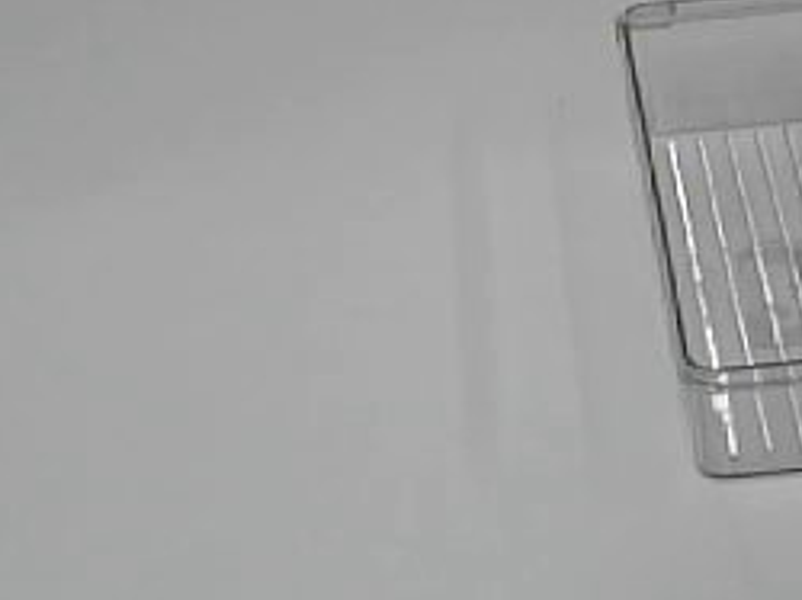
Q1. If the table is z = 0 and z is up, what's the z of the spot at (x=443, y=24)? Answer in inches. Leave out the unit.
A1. 0.0

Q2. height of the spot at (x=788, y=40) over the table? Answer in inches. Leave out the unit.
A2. 1.3

